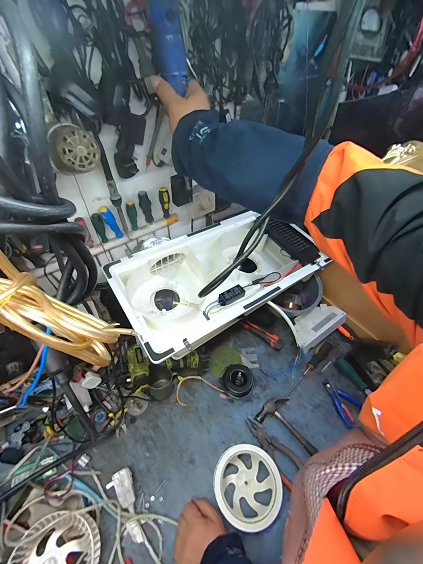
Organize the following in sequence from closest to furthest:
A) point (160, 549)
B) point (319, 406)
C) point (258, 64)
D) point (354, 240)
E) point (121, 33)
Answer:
1. point (354, 240)
2. point (121, 33)
3. point (160, 549)
4. point (258, 64)
5. point (319, 406)

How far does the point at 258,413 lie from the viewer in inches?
25.82

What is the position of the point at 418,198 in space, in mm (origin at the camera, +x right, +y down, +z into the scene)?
(196, -79, 230)

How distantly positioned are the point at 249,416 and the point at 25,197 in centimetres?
70.3

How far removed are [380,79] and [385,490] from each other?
1.157m

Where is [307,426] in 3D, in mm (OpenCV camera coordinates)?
(257, 387, 648)

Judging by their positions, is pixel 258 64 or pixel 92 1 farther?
pixel 258 64

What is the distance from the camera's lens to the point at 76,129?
1.209ft

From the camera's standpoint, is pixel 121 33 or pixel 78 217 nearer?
pixel 121 33

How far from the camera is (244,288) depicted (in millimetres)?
680

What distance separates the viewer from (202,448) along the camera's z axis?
2.032ft

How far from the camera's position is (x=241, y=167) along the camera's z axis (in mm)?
331

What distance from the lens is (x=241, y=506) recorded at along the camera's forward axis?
0.537 metres

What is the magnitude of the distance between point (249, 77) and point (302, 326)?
0.724m

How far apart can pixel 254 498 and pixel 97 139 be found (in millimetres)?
846

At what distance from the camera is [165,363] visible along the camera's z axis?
0.675m

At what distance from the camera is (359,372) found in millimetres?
727

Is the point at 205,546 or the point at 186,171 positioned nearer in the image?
the point at 186,171

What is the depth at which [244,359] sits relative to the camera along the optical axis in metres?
0.774

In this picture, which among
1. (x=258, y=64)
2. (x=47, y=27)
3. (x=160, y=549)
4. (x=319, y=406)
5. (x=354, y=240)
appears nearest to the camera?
(x=354, y=240)

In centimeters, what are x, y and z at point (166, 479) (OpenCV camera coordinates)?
(-10.7, 47.1, 57.8)

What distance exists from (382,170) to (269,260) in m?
0.600

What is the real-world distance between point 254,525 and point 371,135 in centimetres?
173.7
